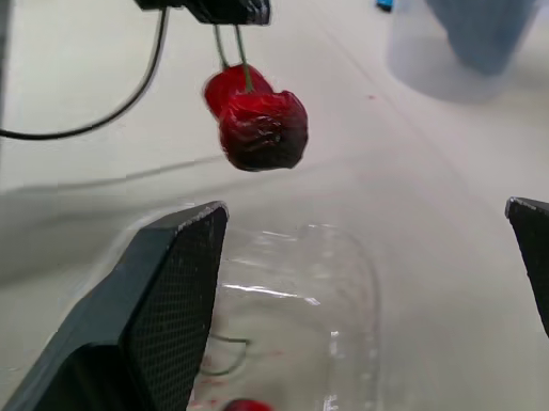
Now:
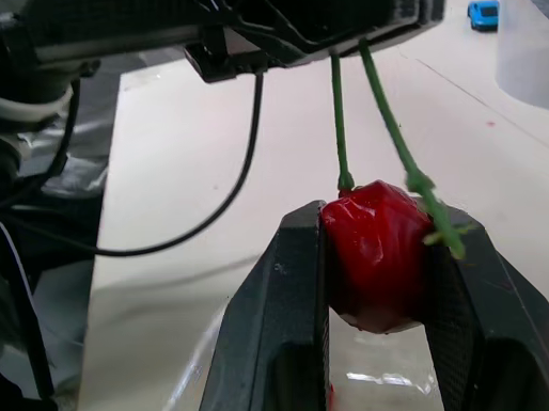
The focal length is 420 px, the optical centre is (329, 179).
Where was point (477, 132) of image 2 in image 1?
[360, 102]
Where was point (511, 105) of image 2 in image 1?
[392, 82]
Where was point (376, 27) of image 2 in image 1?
moved
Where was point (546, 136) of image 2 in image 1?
[412, 113]
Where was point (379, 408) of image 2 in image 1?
[242, 301]
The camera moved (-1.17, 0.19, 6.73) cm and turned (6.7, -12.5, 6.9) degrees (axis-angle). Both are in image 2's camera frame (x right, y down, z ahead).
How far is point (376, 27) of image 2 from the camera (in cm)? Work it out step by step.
In image 1: it moved, so can't triangulate
Estimated depth ≈ 6.2 cm
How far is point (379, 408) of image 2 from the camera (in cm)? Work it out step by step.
In image 1: (242, 301)
Lens distortion: small
With the camera's turn undone = (242, 301) rotated by (-6.7, 12.5, -6.9) degrees = (352, 358)
Shift in y = 358 - 408 = -50 px
Pixels from centre = 358 - 179 = 179 px
Depth = (focal length · move down - pixels from centre · move ahead) / shift = (420 · 0.19 - 179 · 6.73) / (-50) = (79.8 - 1204.67) / (-50) = -1124.87 / (-50) = 22.5 cm
